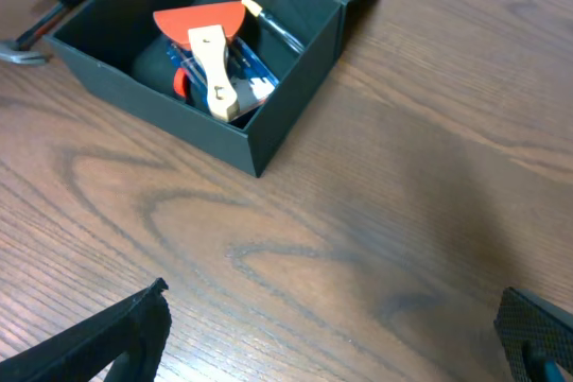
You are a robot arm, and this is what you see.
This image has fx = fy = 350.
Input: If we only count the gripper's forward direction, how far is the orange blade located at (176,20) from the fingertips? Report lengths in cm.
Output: I'd say 31.0 cm.
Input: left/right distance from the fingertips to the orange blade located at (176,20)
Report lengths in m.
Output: It comes to 0.156 m left.
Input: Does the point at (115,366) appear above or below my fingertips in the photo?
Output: The point at (115,366) appears below the fingertips in the photo.
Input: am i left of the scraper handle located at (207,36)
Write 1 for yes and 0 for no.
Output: 0
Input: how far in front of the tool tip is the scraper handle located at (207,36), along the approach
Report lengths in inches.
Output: I'd say 11.6 in.
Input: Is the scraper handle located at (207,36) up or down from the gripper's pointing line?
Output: Go up.
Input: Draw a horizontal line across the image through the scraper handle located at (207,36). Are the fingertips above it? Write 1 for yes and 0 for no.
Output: 0.
